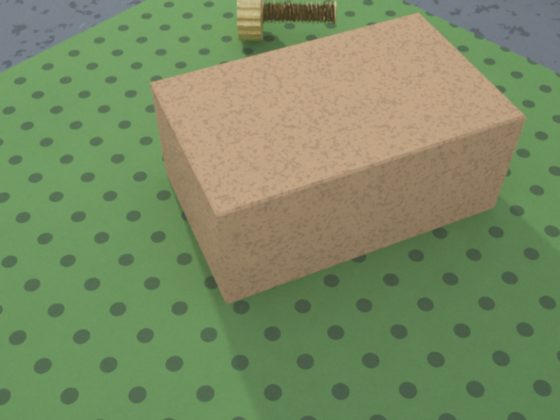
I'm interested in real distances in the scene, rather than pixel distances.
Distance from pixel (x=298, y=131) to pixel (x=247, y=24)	12.1 centimetres
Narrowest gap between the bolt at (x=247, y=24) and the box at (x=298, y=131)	5.5 centimetres
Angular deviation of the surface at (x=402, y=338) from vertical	90 degrees
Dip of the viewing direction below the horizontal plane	49 degrees
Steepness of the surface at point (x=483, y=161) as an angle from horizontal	90 degrees
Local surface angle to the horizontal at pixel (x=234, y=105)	0 degrees
